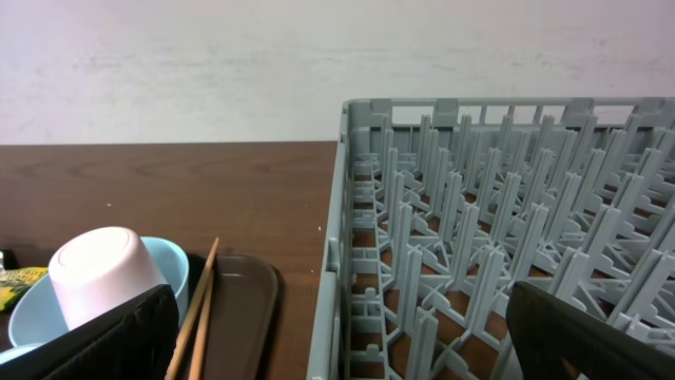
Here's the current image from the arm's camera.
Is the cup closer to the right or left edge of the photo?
left
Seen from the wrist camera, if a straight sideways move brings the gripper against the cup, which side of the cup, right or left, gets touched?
right
